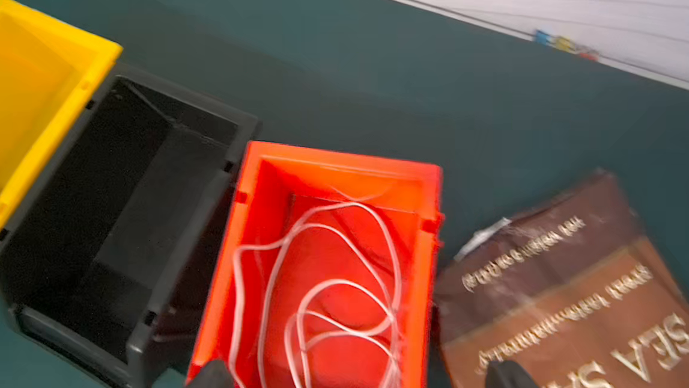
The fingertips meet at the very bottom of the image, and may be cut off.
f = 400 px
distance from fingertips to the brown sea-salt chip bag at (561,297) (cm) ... 22.1
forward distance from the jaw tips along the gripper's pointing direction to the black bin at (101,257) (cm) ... 18.7
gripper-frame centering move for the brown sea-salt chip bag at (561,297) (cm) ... 13.4 right, 10.9 down
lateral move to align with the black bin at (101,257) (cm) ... 20.2 left
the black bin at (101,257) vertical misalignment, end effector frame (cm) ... 12.3 down
